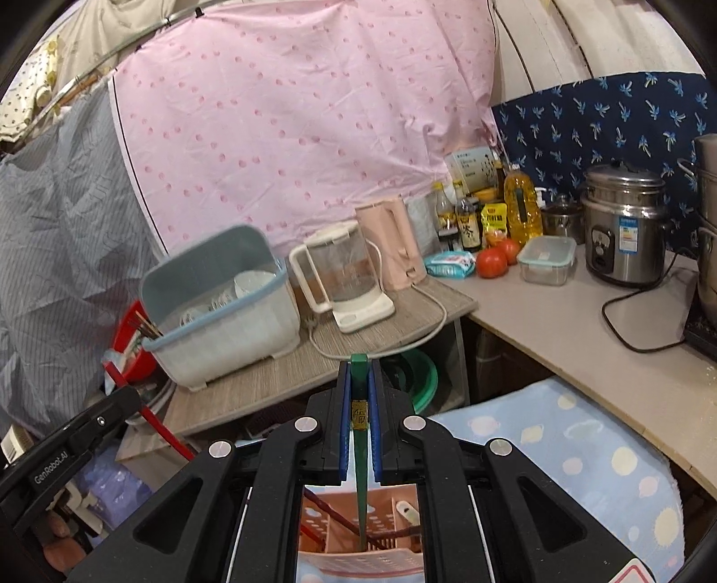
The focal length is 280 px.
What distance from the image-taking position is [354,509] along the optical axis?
22.2 cm

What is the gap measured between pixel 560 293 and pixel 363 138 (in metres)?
0.71

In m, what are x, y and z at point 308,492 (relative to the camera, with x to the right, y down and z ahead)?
(-0.049, 0.178, 0.212)

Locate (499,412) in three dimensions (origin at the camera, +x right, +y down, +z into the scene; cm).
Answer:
(22.5, 17.9, 38.4)

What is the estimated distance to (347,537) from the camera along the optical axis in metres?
0.21

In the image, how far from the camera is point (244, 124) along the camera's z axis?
24.88 inches

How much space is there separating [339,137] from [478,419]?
80.8 centimetres

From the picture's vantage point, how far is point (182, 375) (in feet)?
1.83

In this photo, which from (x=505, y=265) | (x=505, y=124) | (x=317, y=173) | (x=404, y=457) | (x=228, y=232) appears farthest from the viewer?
(x=505, y=124)

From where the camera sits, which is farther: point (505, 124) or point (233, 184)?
point (505, 124)

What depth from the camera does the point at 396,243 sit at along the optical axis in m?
0.69

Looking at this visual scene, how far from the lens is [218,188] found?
0.68 meters

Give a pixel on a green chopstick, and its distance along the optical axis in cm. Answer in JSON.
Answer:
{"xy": [359, 372], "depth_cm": 11.5}

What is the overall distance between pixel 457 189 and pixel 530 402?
0.71 meters

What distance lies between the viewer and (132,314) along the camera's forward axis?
0.73 m

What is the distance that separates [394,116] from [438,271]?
0.54 meters

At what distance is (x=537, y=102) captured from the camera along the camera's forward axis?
616 millimetres

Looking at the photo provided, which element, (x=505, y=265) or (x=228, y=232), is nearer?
(x=228, y=232)
